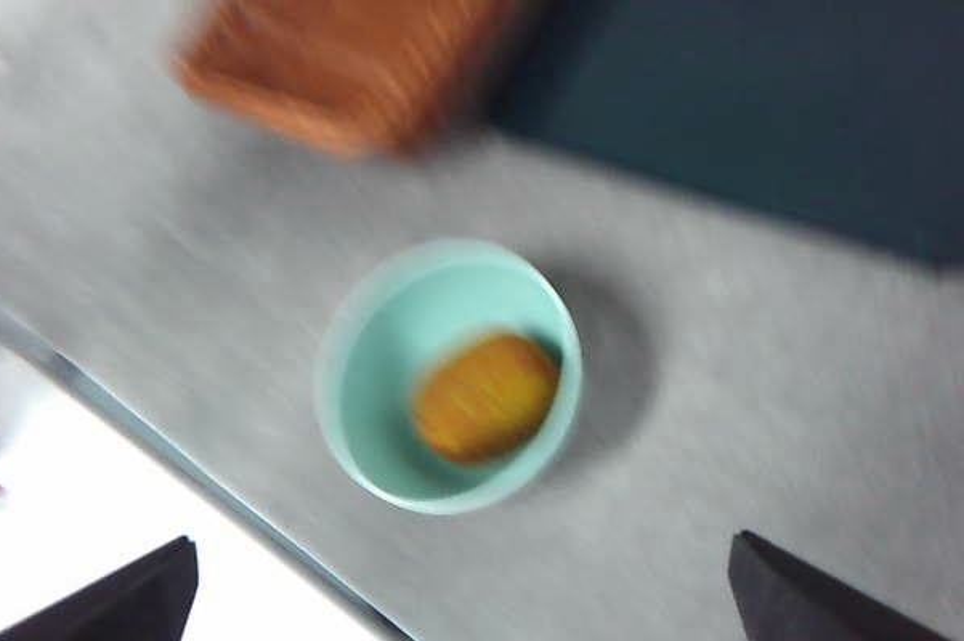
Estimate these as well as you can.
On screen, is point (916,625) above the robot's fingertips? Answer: No.
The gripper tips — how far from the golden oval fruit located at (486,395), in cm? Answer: Approximately 18.9 cm.
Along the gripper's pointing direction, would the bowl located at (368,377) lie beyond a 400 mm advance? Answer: no
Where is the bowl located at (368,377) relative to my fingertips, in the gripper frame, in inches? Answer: The fingertips will meet the bowl located at (368,377) after a gripper-frame move of 1.8 in to the left, 2.0 in down and 8.6 in forward.
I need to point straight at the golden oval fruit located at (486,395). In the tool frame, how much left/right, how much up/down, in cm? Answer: It's 0.9 cm to the right and 4.5 cm down in the gripper's frame.
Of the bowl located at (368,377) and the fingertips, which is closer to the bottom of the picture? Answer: The fingertips are nearer the bottom of the picture than the bowl located at (368,377).
